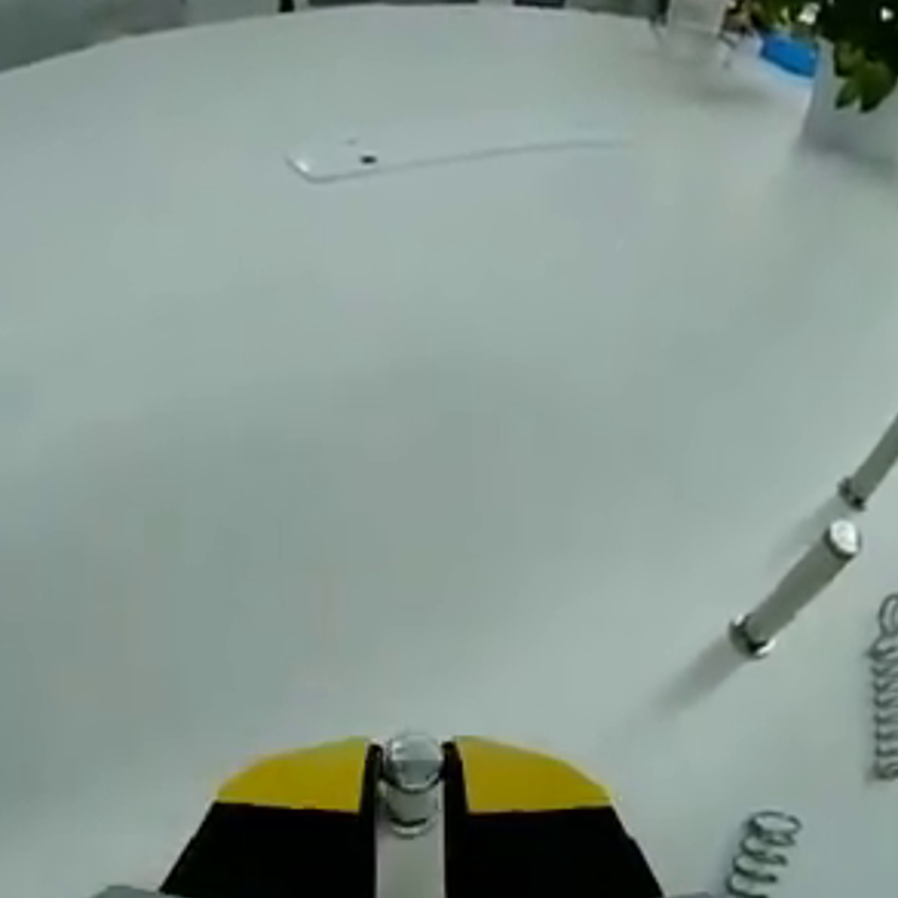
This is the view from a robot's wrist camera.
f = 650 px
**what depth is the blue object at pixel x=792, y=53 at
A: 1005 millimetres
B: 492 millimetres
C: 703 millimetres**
A

